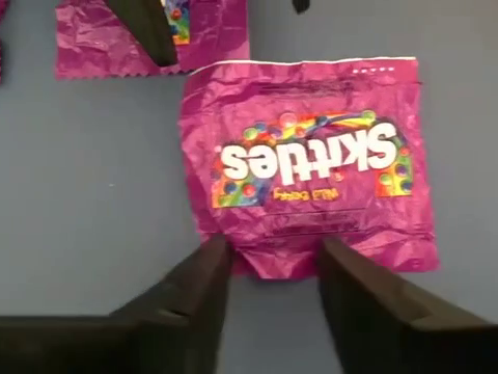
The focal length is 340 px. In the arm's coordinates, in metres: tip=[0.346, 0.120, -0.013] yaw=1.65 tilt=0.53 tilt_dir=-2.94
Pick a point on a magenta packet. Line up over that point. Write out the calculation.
Magenta packet: at (305, 154)
Where the gripper would land: (277, 245)
Offset right in the image ~ 0.009 m
Offset up in the image ~ 0.027 m
Image right, in the arm's axes = (cos(yaw), sin(yaw)) = (cos(1.65), sin(1.65)) = (-0.079, 0.997)
Image up, in the arm's axes = (-sin(yaw), cos(yaw)) = (-0.997, -0.079)
Move = offset right * image right + offset up * image up = 0.009 * (-0.079, 0.997) + 0.027 * (-0.997, -0.079) = (-0.028, 0.007) m
Goal = tip + move = (0.346, 0.120) + (-0.028, 0.007) = (0.318, 0.127) m
Length of the move = sqrt((-0.028)**2 + 0.007**2) = 0.029 m
Already lined up (within 0.02 m)? 0.029 >= 0.02, so no
